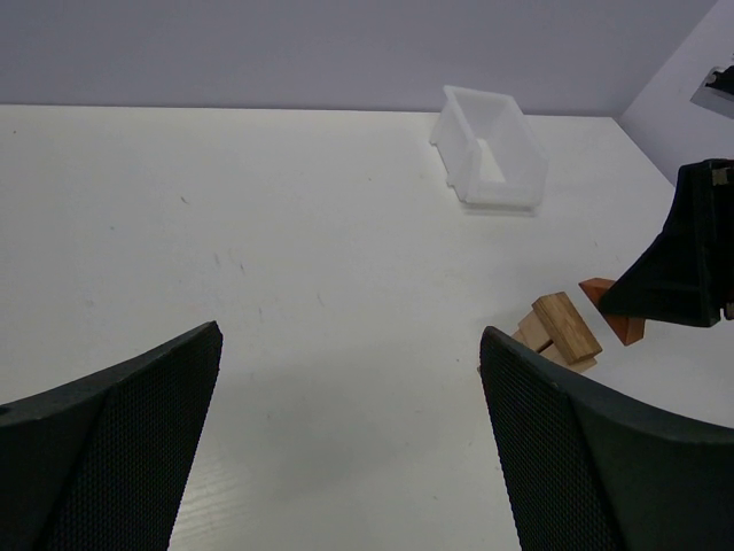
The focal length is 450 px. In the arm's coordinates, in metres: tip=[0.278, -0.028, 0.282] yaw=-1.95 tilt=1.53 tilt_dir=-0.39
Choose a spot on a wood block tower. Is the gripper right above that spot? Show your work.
Wood block tower: pixel (560, 332)
Where the gripper would land: (272, 497)
Error right in the image ≈ 0.209 m
Error up in the image ≈ 0.113 m
Image right, in the arm's axes = (cos(yaw), sin(yaw)) = (cos(-1.95), sin(-1.95)) = (-0.370, -0.929)
Image up, in the arm's axes = (-sin(yaw), cos(yaw)) = (0.929, -0.370)
Move = error right × image right + error up × image up = 0.209 × (-0.370, -0.929) + 0.113 × (0.929, -0.370) = (0.028, -0.236) m
Goal = tip + move = (0.278, -0.028) + (0.028, -0.236) = (0.306, -0.264) m
Length of the move = √(0.028² + (-0.236)²) = 0.238 m
Lined up (within 0.02 m)? 0.238 ≥ 0.02, so no
